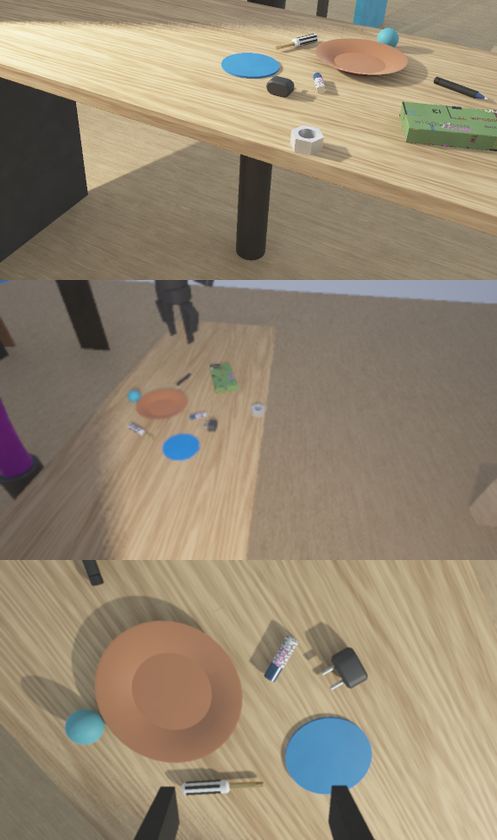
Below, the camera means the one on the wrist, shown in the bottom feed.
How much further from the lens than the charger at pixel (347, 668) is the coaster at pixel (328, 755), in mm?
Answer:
Around 55 millimetres.
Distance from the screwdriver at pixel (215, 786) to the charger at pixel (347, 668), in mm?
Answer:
Around 203 millimetres.
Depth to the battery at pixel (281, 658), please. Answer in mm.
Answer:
Around 352 millimetres.
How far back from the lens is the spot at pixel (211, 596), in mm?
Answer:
Around 349 millimetres.
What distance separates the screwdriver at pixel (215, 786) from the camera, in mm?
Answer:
Around 404 millimetres.
